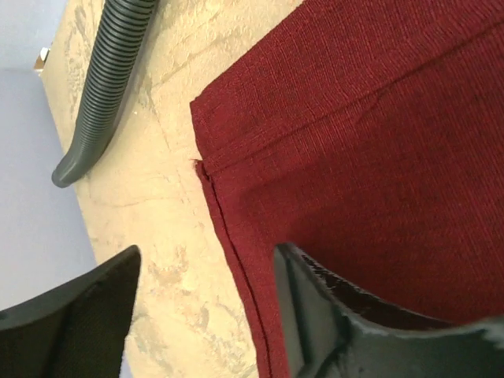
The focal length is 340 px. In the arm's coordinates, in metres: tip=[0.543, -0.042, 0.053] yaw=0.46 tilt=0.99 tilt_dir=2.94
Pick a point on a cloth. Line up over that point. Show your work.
Cloth: at (376, 129)
Spot straight below the gripper: (261, 232)
Error right in the picture ≈ 0.052 m
Error up in the picture ≈ 0.055 m
Picture right, in the arm's axes = (cos(yaw), sin(yaw)) = (cos(0.46), sin(0.46)) = (0.896, 0.444)
Picture up, in the arm's axes = (-sin(yaw), cos(yaw)) = (-0.444, 0.896)
Move = error right × picture right + error up × picture up = 0.052 × (0.896, 0.444) + 0.055 × (-0.444, 0.896) = (0.022, 0.072) m
Target = tip + move = (0.543, -0.042) + (0.022, 0.072) = (0.565, 0.030) m
Length of the move = √(0.022² + 0.072²) = 0.075 m
Lined up to begin with (within 0.02 m)? 0.075 ≥ 0.02, so no
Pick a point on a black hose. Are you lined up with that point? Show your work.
Black hose: at (96, 108)
Spot straight below the gripper: (261, 232)
Error right in the picture ≈ -0.126 m
Error up in the picture ≈ 0.054 m
Picture right, in the arm's axes = (cos(yaw), sin(yaw)) = (cos(0.46), sin(0.46)) = (0.896, 0.444)
Picture up, in the arm's axes = (-sin(yaw), cos(yaw)) = (-0.444, 0.896)
Move = error right × picture right + error up × picture up = -0.126 × (0.896, 0.444) + 0.054 × (-0.444, 0.896) = (-0.137, -0.008) m
Target = tip + move = (0.543, -0.042) + (-0.137, -0.008) = (0.406, -0.050) m
Length of the move = √((-0.137)² + (-0.008)²) = 0.137 m
Lined up (within 0.02 m)? 0.137 ≥ 0.02, so no
